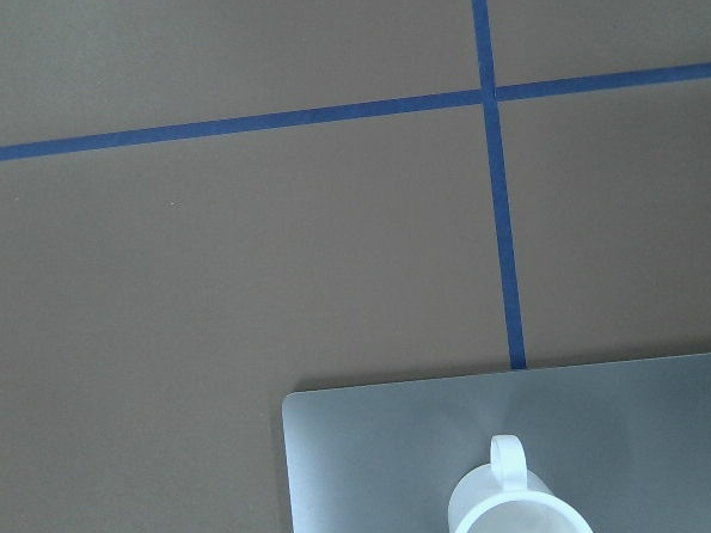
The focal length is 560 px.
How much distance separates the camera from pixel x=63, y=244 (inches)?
Roughly 15.1 inches
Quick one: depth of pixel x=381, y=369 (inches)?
Roughly 14.3 inches
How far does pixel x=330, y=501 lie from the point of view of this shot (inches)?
Roughly 14.2 inches
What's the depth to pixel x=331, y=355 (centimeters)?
Roughly 36.7 centimeters
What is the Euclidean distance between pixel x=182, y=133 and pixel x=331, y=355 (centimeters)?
Roughly 18.1 centimeters
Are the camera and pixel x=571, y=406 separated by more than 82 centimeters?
No
